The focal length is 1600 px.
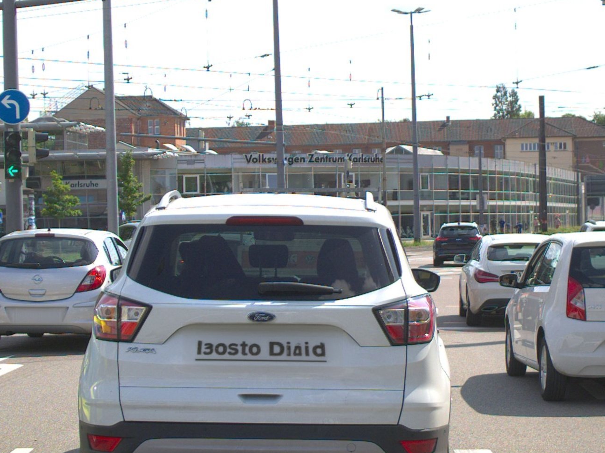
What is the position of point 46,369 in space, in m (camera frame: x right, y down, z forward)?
(-2.69, 1.49, 16.69)

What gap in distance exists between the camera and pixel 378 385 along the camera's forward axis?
7016 mm

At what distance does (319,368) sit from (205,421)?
1.82 feet

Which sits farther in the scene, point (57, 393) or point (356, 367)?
point (57, 393)

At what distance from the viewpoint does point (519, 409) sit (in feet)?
43.6

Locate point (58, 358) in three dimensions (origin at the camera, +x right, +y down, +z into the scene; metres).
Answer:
(-2.78, 1.49, 18.08)

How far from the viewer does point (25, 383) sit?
15.1 m

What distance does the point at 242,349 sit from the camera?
23.5 feet

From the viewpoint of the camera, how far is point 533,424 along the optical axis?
12294 millimetres

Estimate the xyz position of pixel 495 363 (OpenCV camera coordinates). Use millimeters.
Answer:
(2164, 1519, 17905)

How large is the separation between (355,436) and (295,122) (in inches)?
2719

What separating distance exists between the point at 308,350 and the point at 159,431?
0.75 meters

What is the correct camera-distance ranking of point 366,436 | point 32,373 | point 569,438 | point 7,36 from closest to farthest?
point 366,436, point 569,438, point 32,373, point 7,36

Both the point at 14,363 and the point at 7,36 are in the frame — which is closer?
the point at 14,363

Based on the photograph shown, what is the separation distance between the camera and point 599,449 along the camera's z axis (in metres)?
10.9

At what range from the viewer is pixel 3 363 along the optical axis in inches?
676

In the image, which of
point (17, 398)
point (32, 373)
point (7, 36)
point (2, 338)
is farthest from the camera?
point (7, 36)

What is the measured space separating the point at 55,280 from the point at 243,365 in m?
11.7

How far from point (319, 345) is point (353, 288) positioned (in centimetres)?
29

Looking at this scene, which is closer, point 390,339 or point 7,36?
point 390,339

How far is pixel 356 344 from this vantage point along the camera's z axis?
703 cm

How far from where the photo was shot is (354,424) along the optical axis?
6982mm

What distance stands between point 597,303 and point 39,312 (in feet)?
24.4
